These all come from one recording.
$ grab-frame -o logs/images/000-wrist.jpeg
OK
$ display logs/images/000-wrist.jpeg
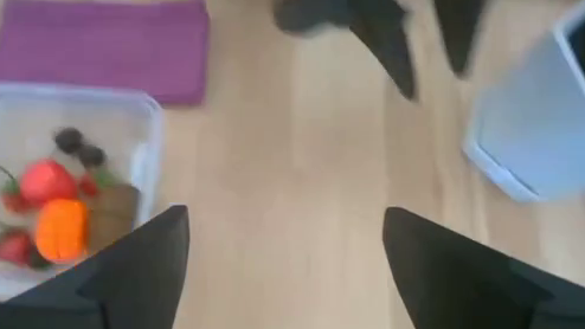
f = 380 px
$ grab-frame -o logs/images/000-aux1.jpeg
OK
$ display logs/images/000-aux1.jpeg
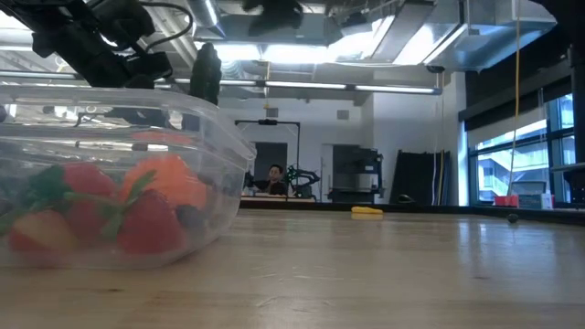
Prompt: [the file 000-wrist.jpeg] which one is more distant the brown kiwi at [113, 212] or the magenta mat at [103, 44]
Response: The magenta mat

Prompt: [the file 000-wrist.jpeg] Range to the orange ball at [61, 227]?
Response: Approximately 31.1 cm

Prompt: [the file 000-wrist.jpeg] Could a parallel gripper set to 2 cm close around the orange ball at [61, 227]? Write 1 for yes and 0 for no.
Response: 0

